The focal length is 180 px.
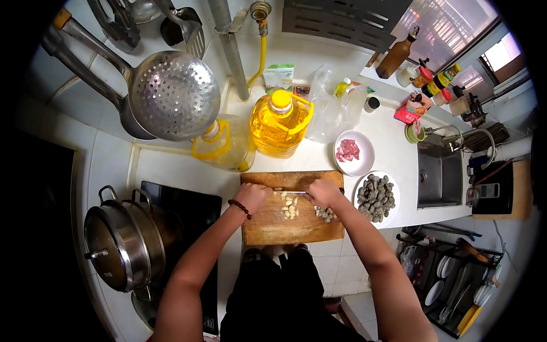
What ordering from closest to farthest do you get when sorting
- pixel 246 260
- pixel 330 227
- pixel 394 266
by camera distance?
pixel 394 266 < pixel 330 227 < pixel 246 260

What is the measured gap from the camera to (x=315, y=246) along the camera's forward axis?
4.529 ft

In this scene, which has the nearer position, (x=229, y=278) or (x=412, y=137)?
(x=229, y=278)

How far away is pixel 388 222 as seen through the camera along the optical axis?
0.63m

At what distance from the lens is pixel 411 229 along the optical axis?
4.275ft

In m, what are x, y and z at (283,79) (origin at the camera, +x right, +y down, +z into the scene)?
(0.022, -0.338, 0.619)

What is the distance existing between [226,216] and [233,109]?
1.517 ft

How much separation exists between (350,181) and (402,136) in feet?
1.30

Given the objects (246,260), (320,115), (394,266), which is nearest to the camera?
(394,266)

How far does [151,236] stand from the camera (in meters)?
0.36

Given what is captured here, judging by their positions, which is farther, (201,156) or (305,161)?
(305,161)

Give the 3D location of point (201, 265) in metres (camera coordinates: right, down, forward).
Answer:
(-0.163, 0.213, 0.308)

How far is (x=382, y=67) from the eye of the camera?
0.53 m

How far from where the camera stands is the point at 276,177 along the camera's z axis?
2.117 feet

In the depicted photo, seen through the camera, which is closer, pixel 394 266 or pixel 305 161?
pixel 394 266

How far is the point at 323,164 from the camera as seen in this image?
26.48 inches

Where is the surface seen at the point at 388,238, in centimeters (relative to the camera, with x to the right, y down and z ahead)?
(108.1, 69.6, 135.9)

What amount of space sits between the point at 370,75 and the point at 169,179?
0.95 meters

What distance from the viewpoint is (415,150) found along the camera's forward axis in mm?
693

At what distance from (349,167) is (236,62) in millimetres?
536

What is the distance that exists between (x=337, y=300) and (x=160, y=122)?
1842 mm

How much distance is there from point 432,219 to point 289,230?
0.79m

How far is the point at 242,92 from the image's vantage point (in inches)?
24.99
